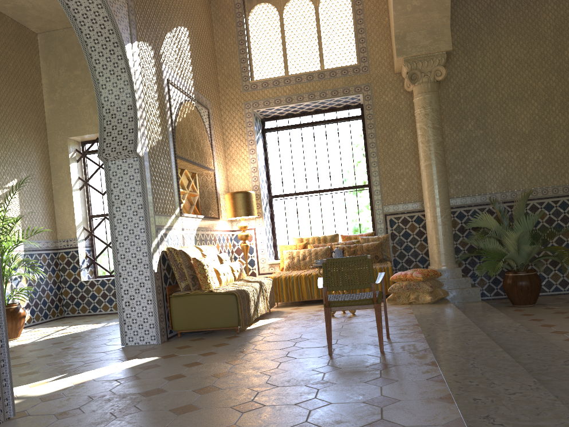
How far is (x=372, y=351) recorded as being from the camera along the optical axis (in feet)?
20.5

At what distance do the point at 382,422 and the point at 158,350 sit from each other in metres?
4.81

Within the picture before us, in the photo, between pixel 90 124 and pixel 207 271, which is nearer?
pixel 207 271

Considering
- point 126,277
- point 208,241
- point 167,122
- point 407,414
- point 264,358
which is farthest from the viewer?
point 208,241

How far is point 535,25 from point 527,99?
1709 mm

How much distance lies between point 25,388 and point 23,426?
1.65 metres

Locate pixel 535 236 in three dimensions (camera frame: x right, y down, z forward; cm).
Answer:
(536, 50, 1085)

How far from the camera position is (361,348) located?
649 cm

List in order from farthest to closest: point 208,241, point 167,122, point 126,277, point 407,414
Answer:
point 208,241
point 167,122
point 126,277
point 407,414

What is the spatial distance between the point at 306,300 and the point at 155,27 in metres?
6.94

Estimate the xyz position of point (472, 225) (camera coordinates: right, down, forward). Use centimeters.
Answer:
(416, 26, 1128)

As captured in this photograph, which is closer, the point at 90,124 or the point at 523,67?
the point at 523,67

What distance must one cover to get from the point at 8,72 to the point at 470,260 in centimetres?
1244

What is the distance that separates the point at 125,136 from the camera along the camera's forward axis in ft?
27.7

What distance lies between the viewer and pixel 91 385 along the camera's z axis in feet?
19.3

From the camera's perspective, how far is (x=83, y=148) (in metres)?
14.8

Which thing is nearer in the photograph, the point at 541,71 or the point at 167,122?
the point at 167,122

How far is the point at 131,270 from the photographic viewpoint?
842cm

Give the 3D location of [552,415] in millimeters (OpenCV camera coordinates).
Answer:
(1959, 1479, 3646)

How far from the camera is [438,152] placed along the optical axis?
456 inches

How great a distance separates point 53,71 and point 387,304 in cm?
1109

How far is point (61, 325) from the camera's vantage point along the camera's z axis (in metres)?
12.3

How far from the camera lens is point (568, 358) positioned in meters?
5.75
